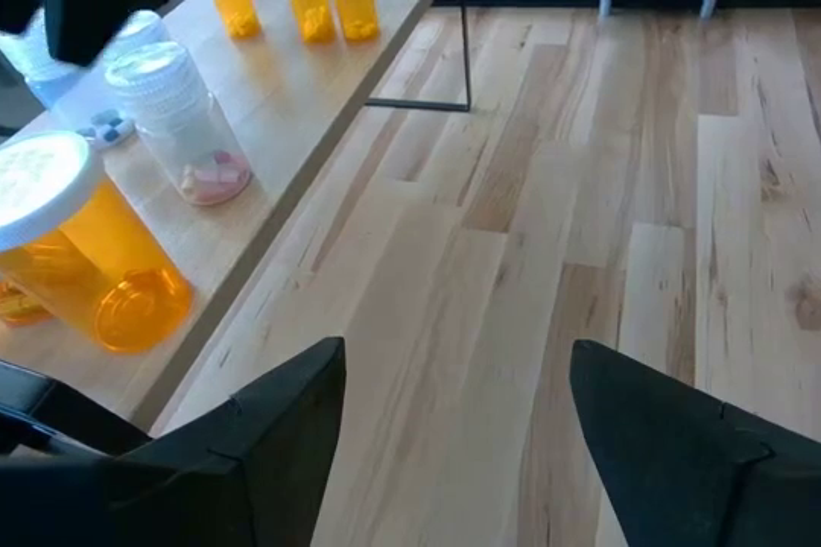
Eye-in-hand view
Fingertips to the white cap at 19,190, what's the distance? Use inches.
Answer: approx. 5.1 in
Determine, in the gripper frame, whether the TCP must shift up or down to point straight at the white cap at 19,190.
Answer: up
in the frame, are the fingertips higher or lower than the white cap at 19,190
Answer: lower
